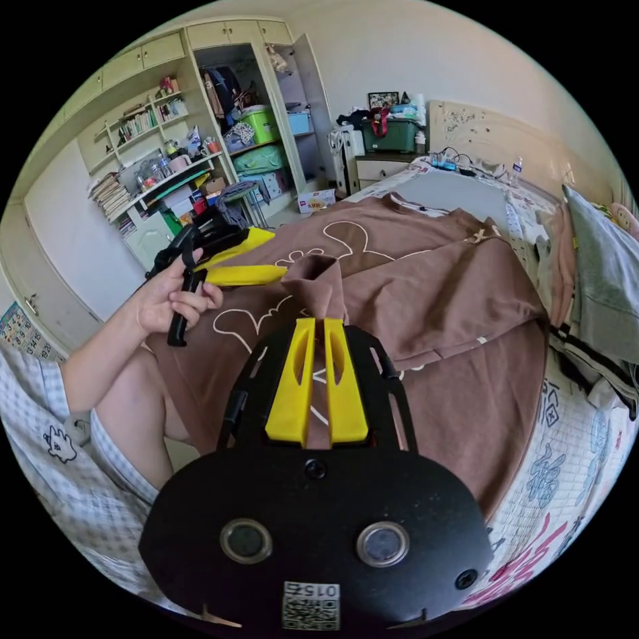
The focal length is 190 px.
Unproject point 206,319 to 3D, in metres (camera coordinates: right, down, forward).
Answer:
(-0.211, -0.001, 0.319)

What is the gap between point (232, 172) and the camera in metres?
1.497

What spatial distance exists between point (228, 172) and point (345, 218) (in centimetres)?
186.3

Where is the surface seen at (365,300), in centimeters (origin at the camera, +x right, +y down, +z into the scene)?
(6.9, -2.8, 27.6)

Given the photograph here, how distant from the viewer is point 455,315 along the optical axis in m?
0.208

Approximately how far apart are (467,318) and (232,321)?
357mm

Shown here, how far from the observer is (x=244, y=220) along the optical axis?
66.83 inches

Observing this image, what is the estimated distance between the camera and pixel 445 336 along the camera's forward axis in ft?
0.634

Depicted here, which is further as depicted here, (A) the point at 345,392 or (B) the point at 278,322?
(B) the point at 278,322

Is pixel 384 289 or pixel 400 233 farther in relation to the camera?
pixel 400 233

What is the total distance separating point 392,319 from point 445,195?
0.710 meters

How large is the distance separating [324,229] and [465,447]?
0.519m

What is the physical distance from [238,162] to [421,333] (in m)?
2.400

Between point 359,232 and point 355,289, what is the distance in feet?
0.700

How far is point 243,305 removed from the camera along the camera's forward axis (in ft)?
1.066

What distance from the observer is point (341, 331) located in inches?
4.21

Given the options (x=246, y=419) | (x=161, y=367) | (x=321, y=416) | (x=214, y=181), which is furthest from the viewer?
(x=214, y=181)

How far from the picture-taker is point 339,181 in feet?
5.907

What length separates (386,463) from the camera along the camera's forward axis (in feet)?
0.144

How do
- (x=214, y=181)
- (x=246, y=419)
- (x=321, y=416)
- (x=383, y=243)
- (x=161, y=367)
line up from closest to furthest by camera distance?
(x=246, y=419)
(x=321, y=416)
(x=161, y=367)
(x=383, y=243)
(x=214, y=181)

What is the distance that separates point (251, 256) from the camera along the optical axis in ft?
1.385

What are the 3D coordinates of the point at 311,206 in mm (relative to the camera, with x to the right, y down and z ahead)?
(-88, -1221, 1857)
